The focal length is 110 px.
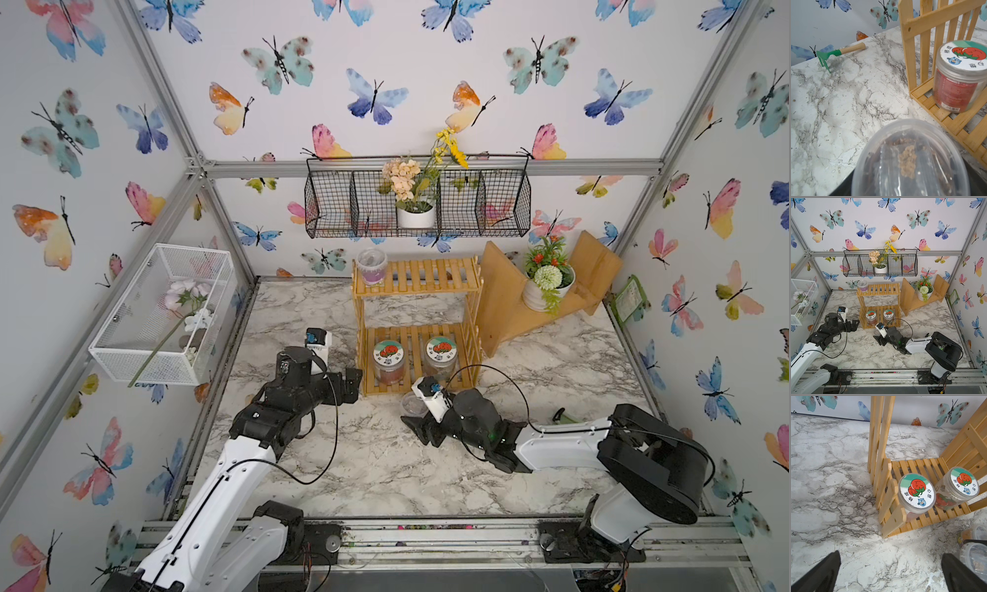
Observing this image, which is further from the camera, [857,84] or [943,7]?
[857,84]

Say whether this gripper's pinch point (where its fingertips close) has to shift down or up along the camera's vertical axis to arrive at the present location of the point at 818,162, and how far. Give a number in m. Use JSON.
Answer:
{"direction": "down", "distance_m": 0.053}

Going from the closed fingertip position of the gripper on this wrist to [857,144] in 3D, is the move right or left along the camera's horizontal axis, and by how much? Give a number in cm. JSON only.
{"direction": "left", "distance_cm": 7.5}

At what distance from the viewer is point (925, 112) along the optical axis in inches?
8.71

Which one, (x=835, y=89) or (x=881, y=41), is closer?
(x=835, y=89)

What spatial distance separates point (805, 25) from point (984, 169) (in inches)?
25.26

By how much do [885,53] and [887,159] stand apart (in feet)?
1.201

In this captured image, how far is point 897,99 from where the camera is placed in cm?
25.7

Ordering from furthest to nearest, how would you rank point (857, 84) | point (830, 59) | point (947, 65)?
point (830, 59), point (857, 84), point (947, 65)

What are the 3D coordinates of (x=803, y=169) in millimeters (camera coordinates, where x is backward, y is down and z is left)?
(-215, 112, 139)

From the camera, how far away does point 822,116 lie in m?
0.278

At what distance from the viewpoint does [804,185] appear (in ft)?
0.654

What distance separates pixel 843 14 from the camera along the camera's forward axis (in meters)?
0.480

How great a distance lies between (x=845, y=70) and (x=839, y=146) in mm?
224

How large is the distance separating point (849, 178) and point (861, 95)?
8.92 inches

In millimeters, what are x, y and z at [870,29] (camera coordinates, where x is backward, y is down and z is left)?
(-550, -307, 81)

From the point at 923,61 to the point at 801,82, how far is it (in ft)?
1.190

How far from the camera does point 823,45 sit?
0.515 meters

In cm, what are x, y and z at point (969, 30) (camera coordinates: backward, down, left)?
(-23.2, -15.3, -19.3)

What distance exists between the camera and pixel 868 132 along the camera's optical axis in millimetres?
227

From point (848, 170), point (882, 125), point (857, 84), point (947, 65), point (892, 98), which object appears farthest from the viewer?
point (857, 84)

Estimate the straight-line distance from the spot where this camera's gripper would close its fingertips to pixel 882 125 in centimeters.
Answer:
13.7

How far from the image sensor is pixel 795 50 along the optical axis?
49.0cm

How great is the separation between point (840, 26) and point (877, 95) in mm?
388

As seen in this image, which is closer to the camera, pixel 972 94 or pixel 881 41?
pixel 972 94

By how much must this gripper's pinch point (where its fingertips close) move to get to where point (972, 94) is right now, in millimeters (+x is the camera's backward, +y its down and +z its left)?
(-52, -55, -107)

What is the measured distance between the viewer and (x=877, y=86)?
0.299 m
